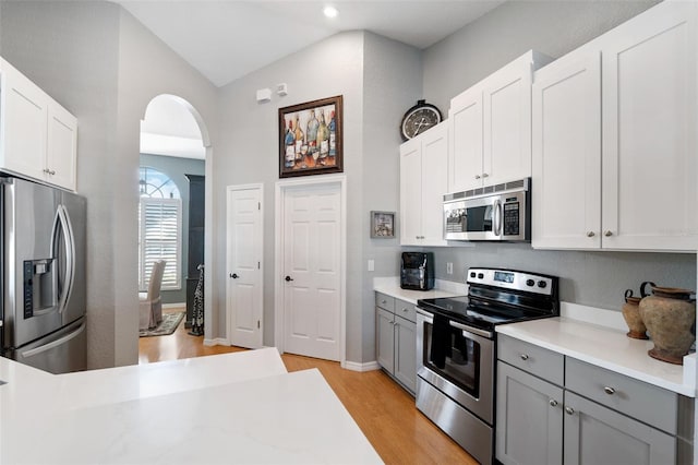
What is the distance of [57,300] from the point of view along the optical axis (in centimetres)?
230

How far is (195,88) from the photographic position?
13.2 feet

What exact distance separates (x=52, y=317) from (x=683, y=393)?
11.3 feet

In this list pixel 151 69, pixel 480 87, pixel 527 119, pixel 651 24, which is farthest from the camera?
pixel 151 69

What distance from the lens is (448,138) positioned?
110 inches

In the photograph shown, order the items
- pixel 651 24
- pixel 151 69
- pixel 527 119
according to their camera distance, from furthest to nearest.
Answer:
pixel 151 69
pixel 527 119
pixel 651 24

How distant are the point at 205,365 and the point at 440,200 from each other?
232 centimetres

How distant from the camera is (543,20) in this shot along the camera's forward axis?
8.16ft

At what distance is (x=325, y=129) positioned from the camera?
3666 millimetres

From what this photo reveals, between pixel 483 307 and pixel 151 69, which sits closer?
pixel 483 307

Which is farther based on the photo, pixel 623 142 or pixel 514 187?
pixel 514 187

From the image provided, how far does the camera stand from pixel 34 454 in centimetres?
58

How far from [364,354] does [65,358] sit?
8.29 feet

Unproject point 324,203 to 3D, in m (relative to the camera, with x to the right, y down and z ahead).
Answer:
(-0.29, -0.34, 3.75)

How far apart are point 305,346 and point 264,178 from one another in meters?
2.11

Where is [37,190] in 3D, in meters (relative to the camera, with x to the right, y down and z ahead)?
(-2.02, -0.27, 2.09)

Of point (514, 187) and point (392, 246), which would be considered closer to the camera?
point (514, 187)

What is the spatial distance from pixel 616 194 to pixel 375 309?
2376mm

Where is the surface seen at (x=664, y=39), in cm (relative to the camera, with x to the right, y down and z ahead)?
(141, -86, 144)

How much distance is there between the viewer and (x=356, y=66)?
3.50 meters

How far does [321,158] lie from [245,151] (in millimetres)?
1145

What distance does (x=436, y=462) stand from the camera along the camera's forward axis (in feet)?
6.64

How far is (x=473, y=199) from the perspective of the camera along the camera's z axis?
247 centimetres
